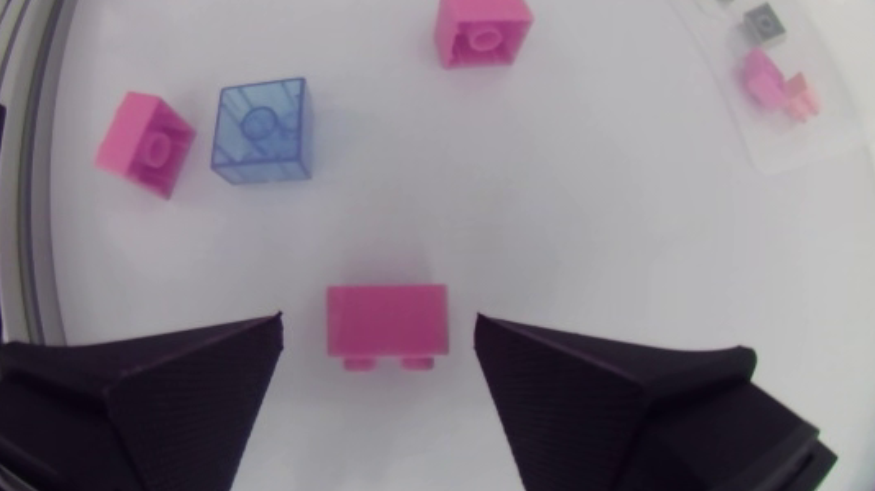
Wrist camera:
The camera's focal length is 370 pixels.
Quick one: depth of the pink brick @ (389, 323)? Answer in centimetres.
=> Approximately 9.4cm.
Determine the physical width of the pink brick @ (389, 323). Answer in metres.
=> Approximately 0.018m.
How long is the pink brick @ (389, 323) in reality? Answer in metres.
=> Approximately 0.031m.
